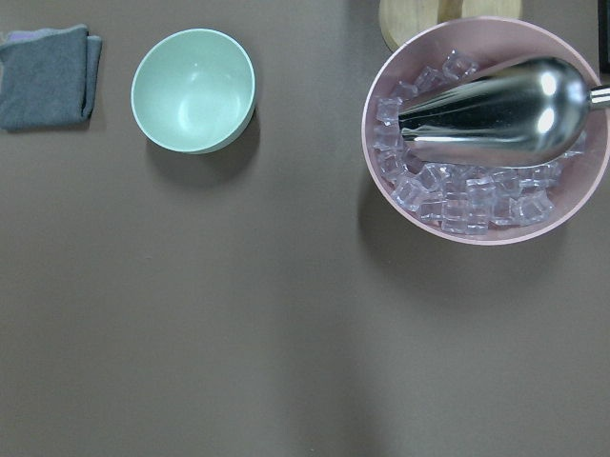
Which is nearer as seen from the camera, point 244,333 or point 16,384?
point 244,333

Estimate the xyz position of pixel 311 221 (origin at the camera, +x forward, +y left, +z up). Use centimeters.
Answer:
(47.5, -0.5, 0.6)

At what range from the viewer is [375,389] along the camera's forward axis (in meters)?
0.44

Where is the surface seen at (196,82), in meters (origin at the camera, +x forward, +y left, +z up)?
(0.508, 0.126, 0.167)

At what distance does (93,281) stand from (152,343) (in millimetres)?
101

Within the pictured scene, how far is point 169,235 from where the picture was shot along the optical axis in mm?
497

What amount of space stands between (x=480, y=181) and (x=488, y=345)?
0.16 m

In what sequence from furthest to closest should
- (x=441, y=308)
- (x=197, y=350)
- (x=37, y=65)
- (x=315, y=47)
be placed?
(x=37, y=65)
(x=315, y=47)
(x=197, y=350)
(x=441, y=308)

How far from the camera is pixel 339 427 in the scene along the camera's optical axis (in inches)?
17.31

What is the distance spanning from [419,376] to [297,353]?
12.4 cm

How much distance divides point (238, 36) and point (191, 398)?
41.3 centimetres

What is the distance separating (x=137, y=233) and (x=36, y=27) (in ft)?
1.04

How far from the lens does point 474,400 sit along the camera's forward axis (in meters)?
0.42

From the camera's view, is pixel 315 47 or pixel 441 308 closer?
pixel 441 308

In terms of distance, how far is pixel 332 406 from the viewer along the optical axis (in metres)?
0.44

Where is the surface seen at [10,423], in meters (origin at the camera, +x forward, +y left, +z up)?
(0.492, 0.333, -0.221)

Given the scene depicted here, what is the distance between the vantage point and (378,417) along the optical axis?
17.15 inches

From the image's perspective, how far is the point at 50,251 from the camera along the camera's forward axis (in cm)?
51.6

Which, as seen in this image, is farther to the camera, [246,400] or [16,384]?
[16,384]

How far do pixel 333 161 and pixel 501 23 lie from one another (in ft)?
0.66

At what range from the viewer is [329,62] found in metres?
0.50

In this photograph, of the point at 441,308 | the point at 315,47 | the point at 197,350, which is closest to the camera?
the point at 441,308

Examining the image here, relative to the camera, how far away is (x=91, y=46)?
544 mm
